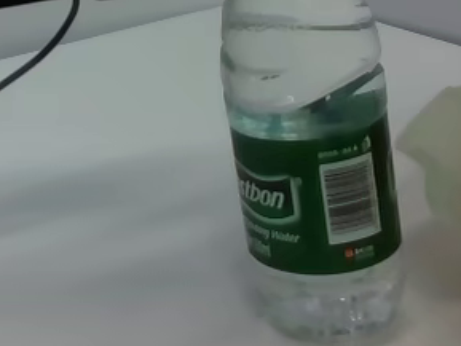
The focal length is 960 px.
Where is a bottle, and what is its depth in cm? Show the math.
Location: (300, 43)
Endpoints: (233, 150), (388, 129)
Size in pixels = √((388 − 233)² + (150 − 129)²) = 156 px
Real size ≈ 5.7 cm
Depth = focal length × real size / size in pixels = 960 × 5.7 / 156 = 35.1 cm
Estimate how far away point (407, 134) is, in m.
0.419
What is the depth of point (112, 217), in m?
0.502
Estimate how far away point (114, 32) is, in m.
0.873
